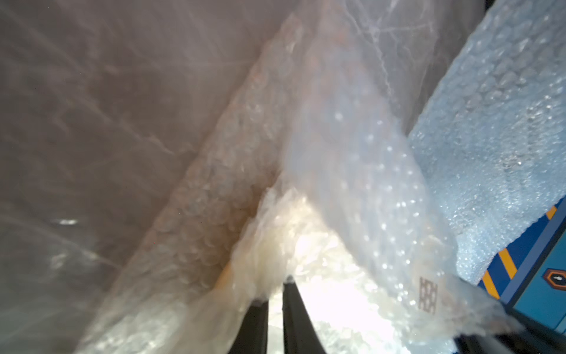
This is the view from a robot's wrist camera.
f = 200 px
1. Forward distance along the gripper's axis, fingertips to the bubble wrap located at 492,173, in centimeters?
9.5 cm more.
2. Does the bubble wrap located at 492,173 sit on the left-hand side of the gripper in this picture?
no
